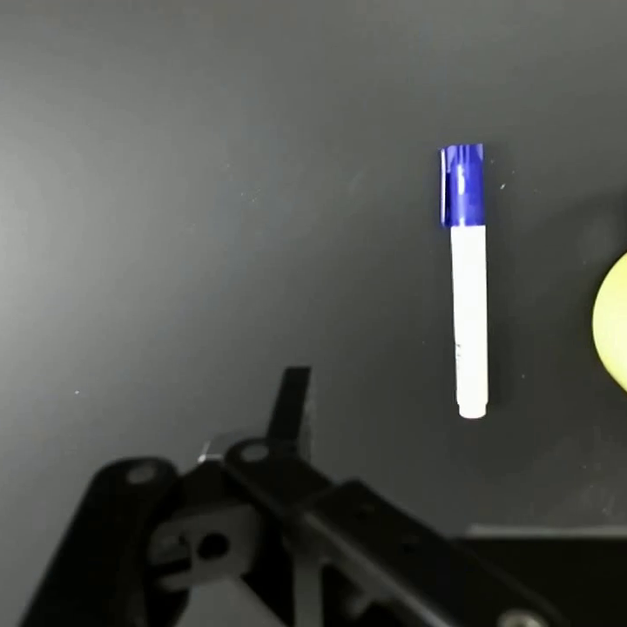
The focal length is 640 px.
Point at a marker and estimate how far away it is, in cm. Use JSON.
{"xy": [461, 158], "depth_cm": 29.0}
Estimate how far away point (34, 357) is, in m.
0.33
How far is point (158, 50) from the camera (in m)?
0.29
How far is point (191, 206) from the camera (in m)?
0.31
